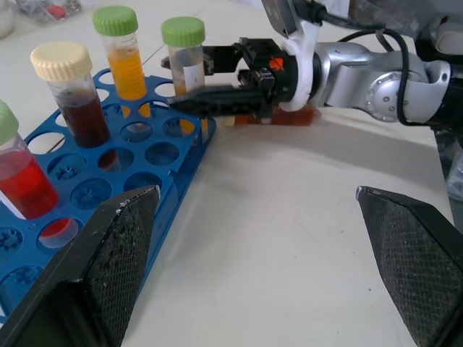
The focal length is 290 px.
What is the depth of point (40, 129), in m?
0.239
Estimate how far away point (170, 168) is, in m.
0.222
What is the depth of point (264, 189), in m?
0.273
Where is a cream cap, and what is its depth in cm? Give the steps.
Location: (58, 61)
Edges: (35, 69), (88, 52)
Apparent span = sqrt((88 - 35)^2 + (69 - 52)^2) = 56 px
Physical span: about 3.4 cm
Depth = focal length * physical span / apparent span = 290 * 3.4 / 56 = 17.6 cm
